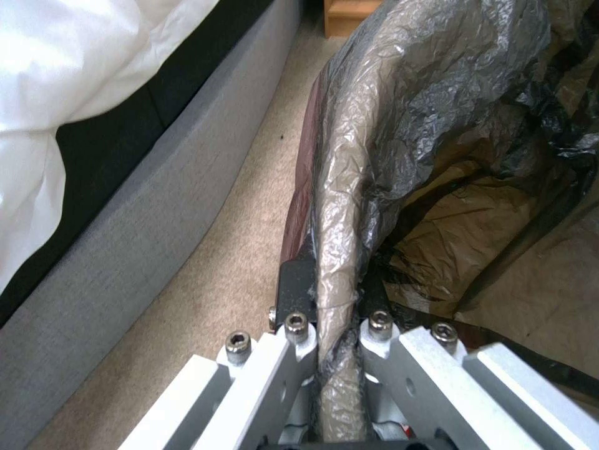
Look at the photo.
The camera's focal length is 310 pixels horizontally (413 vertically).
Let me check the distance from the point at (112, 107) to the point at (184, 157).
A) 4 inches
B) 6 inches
B
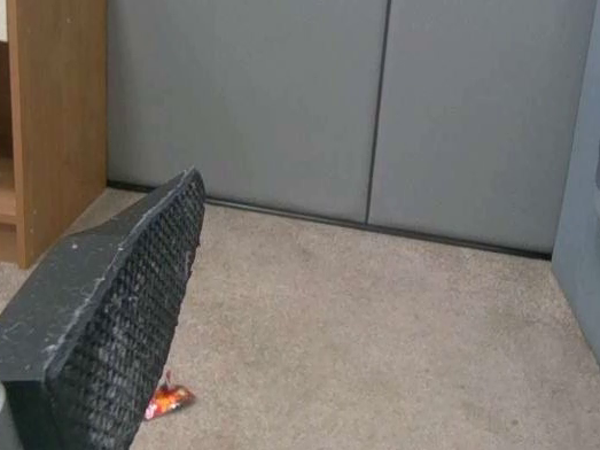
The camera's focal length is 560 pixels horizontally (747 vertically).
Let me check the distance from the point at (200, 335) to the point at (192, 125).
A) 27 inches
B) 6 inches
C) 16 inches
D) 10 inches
C
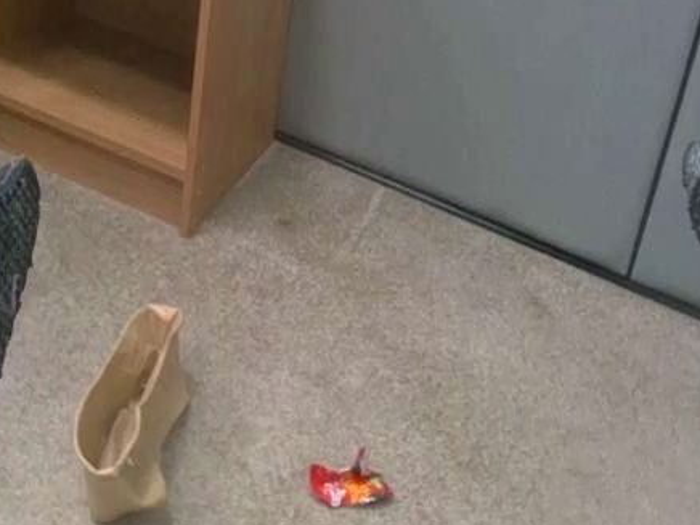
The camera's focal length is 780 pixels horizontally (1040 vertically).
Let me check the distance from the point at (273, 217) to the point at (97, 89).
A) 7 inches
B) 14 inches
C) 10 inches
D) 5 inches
C
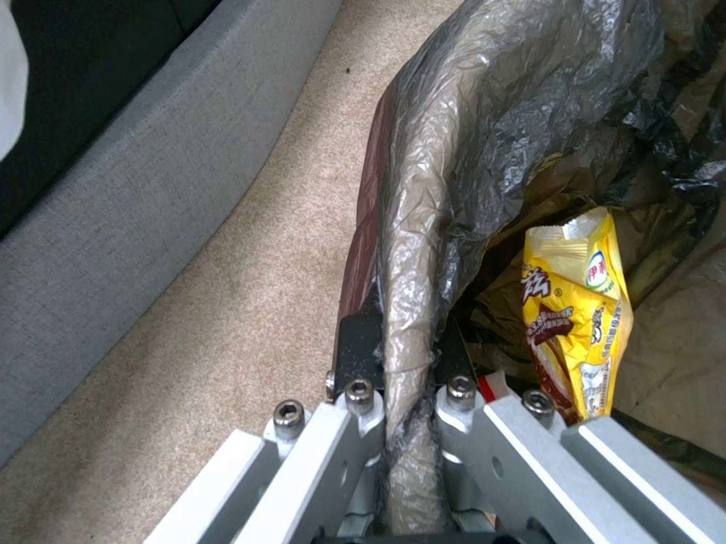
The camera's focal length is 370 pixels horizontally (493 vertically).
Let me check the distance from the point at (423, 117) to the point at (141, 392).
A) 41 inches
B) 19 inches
B
